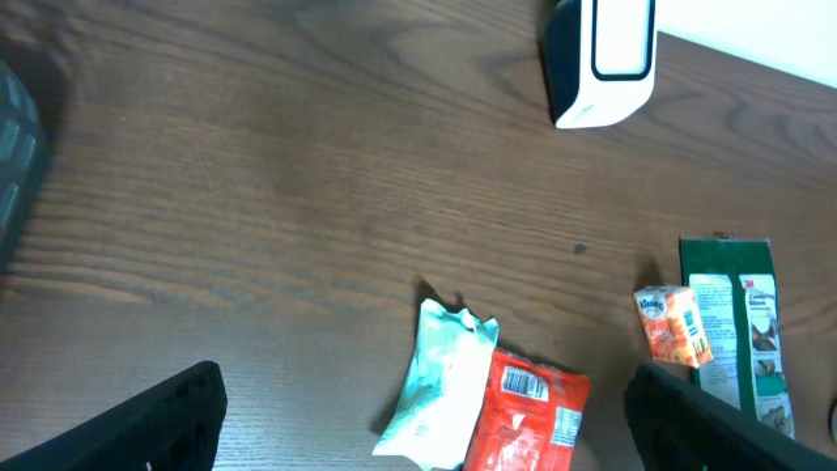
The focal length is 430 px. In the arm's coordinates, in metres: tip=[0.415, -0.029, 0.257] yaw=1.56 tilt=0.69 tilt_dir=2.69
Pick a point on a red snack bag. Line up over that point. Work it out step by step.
Red snack bag: pixel (536, 394)
Going straight down, the gripper lands at: (311, 326)
Offset right in the picture ≈ 0.188 m
Offset up in the picture ≈ -0.058 m
Picture right, in the arm's axes = (cos(yaw), sin(yaw)) = (cos(1.56), sin(1.56)) = (0.011, 1.000)
Picture up, in the arm's axes = (-sin(yaw), cos(yaw)) = (-1.000, 0.011)
Move = offset right · picture right + offset up · picture up = 0.188 · (0.011, 1.000) + (-0.058) · (-1.000, 0.011) = (0.060, 0.187) m
Goal = tip + move = (0.415, -0.029) + (0.060, 0.187) = (0.475, 0.158) m
Distance to move = √(0.060² + 0.187²) = 0.196 m
Lined up before moving (within 0.02 m)? 0.196 ≥ 0.02, so no
